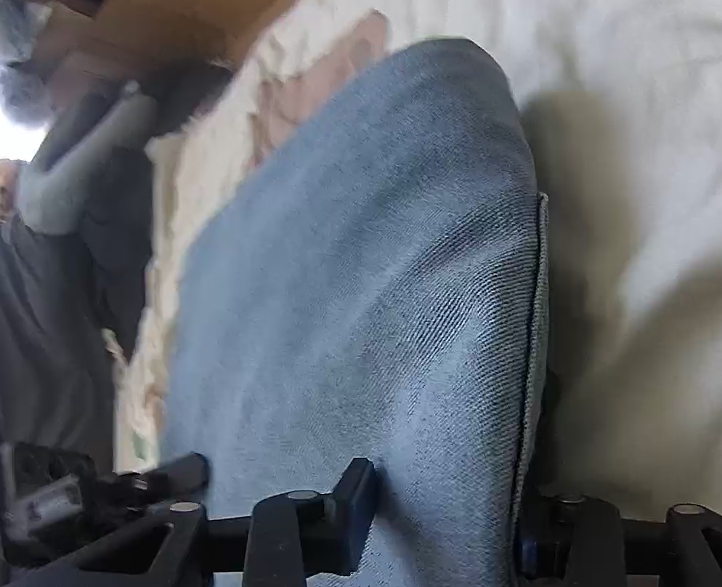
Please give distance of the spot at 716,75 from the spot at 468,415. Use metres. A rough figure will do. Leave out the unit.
0.13

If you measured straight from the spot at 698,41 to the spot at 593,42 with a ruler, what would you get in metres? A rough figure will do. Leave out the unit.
0.05

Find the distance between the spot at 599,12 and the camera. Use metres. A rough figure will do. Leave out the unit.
0.18

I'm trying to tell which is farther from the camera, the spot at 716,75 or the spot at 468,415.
spot at 716,75

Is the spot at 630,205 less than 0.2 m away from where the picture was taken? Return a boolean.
true

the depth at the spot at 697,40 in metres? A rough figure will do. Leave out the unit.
0.14

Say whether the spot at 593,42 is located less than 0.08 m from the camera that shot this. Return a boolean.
false

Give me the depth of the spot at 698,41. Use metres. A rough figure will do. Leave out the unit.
0.14

